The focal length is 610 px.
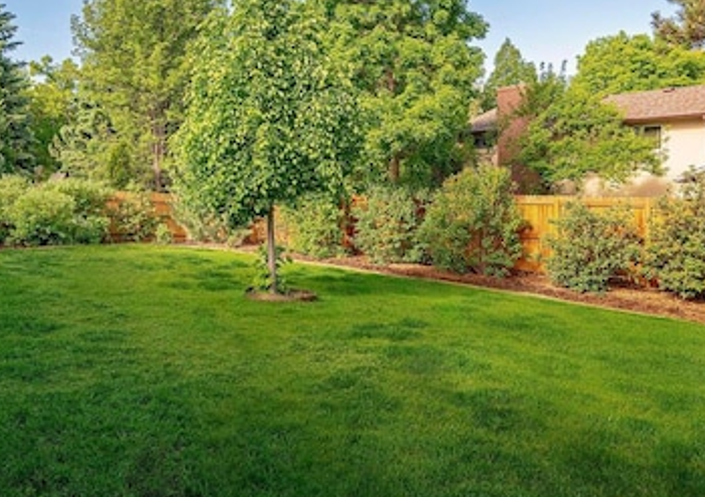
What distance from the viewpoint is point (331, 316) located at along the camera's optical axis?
7573 mm

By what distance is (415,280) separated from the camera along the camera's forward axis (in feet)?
37.1

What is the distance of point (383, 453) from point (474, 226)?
8.72 metres

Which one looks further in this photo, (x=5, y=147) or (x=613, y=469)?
(x=5, y=147)

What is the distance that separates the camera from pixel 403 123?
52.3 feet

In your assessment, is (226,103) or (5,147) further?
(5,147)

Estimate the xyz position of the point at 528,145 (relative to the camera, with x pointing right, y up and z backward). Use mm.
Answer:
(6007, 3580, -21079)

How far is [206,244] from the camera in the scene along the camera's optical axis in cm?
1773

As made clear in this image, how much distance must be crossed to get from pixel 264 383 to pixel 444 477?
193cm

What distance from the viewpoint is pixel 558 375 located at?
5381 millimetres

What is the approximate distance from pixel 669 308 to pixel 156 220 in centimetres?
1430

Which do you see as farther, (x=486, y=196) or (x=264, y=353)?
(x=486, y=196)

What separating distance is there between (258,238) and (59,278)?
819 cm

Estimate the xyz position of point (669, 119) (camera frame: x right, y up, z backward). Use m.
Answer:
(12.04, 4.98, -23.69)

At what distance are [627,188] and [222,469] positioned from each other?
70.8 feet

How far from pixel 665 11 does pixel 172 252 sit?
1109cm

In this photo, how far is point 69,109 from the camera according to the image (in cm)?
3064

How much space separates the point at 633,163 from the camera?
20823 mm

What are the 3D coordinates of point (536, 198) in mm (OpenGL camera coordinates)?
(3536, 1004, -11949)

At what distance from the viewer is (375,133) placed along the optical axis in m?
16.0

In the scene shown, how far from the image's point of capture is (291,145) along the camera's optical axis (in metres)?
7.97

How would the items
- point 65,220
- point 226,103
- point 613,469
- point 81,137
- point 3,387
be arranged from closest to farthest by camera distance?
1. point 613,469
2. point 3,387
3. point 226,103
4. point 65,220
5. point 81,137

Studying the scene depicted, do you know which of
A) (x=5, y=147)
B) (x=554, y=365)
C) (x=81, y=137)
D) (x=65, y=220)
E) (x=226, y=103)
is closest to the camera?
(x=554, y=365)
